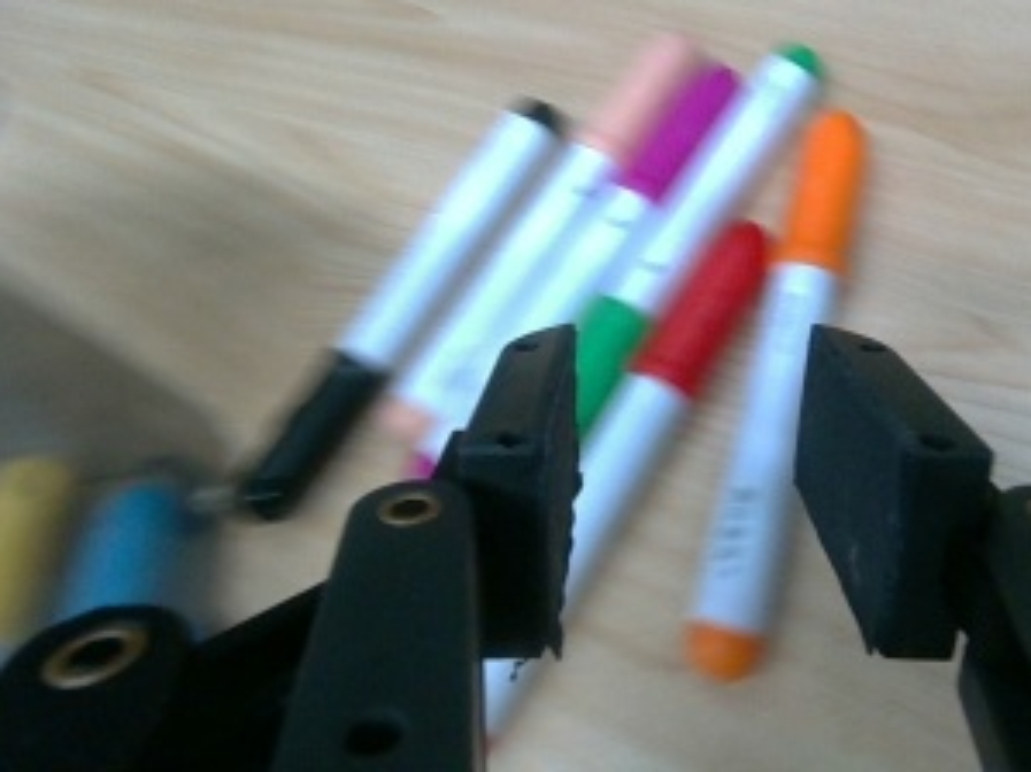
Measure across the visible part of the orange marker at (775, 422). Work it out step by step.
True span ≈ 13.1 cm
Opposite edges: (717, 675), (847, 115)
Span in the image = √((847 − 717)² + (675 − 115)²) = 575 px
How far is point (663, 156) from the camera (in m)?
0.191
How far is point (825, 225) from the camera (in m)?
0.172
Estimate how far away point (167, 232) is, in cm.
24.6
